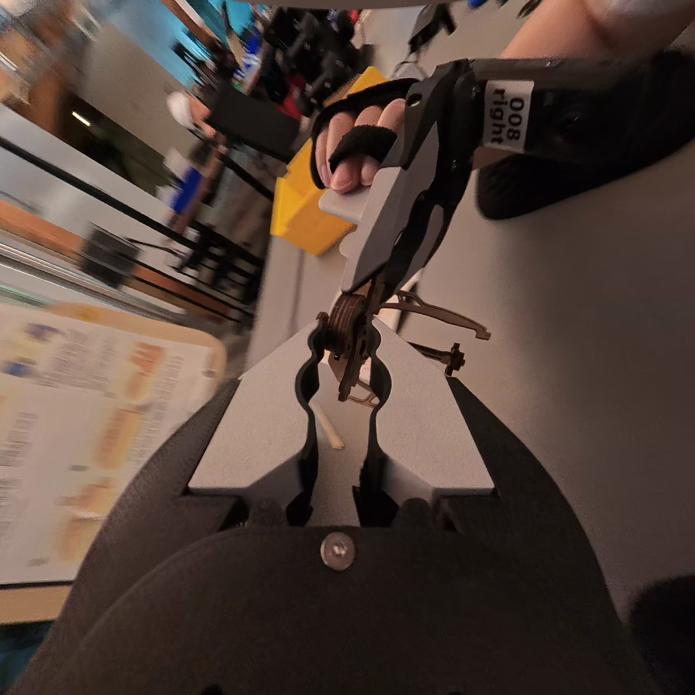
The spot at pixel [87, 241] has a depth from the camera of 73in.
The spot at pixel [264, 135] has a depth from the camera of 45in.
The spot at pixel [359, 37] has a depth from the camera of 41in.
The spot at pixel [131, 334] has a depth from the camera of 16in.
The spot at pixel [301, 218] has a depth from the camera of 21in.
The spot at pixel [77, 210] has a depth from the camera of 165in.
